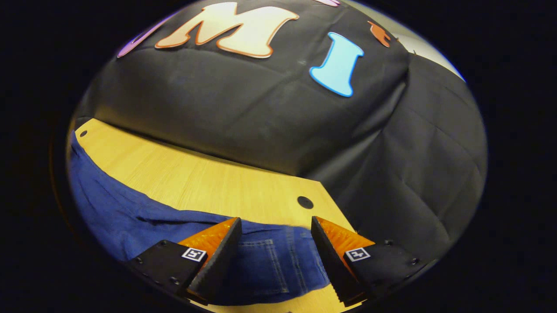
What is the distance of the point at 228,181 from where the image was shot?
0.335 metres

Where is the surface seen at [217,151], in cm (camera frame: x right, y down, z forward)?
(-17.3, -1.8, 37.1)

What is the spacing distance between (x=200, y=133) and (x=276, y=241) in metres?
0.319

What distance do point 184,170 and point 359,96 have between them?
23.22 inches

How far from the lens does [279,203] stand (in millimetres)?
339

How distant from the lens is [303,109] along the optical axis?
35.3 cm

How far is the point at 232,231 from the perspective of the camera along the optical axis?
0.349 ft

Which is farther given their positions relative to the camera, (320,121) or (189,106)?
(320,121)

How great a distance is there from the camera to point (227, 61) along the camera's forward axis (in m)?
0.221

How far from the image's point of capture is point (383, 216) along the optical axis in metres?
0.476

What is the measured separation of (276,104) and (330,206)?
396 millimetres

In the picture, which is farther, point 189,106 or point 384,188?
point 384,188

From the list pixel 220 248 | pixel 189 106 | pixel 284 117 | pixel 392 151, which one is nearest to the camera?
pixel 220 248

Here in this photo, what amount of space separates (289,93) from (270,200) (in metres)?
0.309

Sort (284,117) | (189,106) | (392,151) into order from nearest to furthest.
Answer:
(189,106) → (284,117) → (392,151)

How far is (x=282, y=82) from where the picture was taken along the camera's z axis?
0.958 ft

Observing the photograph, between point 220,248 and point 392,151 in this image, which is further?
point 392,151

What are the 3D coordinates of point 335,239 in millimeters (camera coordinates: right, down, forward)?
(47, 77, 90)

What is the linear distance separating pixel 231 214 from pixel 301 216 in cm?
17.6

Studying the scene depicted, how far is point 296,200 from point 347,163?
35.4cm

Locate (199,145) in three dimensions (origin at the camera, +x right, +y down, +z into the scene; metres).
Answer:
(-0.217, -0.034, 0.338)

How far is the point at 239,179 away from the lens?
0.365 metres

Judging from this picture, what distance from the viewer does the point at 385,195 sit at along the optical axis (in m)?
0.508
